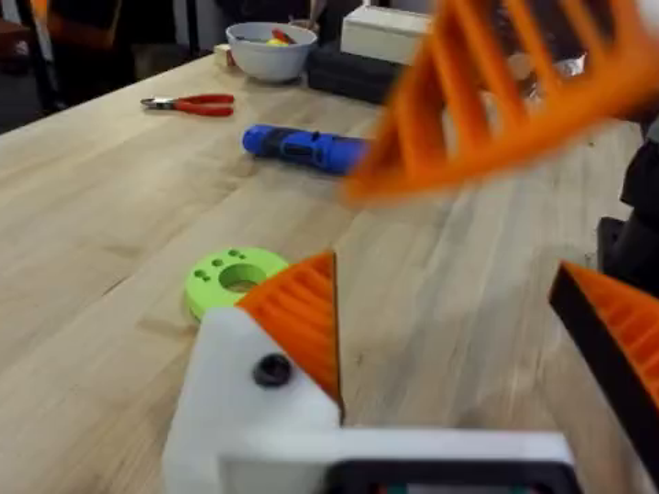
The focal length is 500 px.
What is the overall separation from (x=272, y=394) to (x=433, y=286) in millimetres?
336

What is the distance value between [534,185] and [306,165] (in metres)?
0.28

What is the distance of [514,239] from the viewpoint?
517 millimetres

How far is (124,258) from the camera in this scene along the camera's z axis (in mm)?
437

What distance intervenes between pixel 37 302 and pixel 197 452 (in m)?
0.32

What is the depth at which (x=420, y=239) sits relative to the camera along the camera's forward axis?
504mm

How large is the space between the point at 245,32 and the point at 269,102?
184 millimetres

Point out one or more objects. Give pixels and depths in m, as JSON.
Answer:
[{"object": "white bowl", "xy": [272, 48], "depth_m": 0.779}]

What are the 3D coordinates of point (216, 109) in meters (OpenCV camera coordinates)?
(-0.161, -0.196, 0.713)

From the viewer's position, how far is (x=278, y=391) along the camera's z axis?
127 mm

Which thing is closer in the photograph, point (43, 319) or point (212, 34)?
point (43, 319)

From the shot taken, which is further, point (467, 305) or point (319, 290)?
point (467, 305)

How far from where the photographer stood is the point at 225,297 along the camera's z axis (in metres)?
0.38

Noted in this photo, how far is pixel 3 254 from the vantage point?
42.8cm

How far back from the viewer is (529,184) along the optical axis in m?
0.62

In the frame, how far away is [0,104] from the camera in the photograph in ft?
9.08

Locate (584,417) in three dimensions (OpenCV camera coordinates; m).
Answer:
(0.175, 0.118, 0.343)
